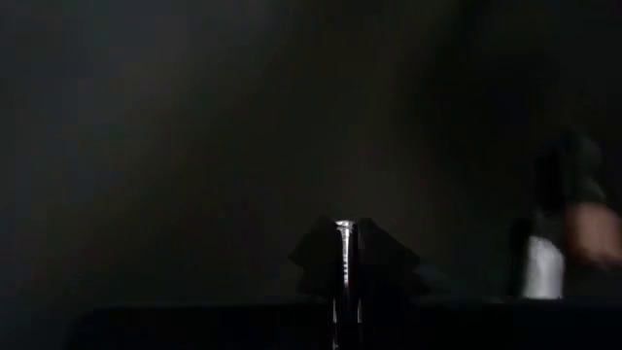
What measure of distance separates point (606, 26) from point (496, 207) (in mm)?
122

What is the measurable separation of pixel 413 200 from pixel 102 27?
17.0cm

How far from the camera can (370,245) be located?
83 mm

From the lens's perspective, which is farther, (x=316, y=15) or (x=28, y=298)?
(x=316, y=15)

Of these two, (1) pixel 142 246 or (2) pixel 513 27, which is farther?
(2) pixel 513 27

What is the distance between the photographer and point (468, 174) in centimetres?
12.4

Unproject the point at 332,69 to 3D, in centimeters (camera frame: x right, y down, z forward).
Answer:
(0.9, -5.0, 14.5)

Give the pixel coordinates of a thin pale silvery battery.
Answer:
[342, 227]

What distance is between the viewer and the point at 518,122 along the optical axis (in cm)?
13.4

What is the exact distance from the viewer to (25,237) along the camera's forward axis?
0.114 m

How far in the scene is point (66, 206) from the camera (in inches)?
4.67

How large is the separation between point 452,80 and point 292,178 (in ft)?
0.284

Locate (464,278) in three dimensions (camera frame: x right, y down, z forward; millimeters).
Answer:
(53, 35, 109)

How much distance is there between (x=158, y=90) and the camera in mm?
140

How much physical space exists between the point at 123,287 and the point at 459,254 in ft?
0.386

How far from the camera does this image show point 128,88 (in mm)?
140

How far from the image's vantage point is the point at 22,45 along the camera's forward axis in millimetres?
150
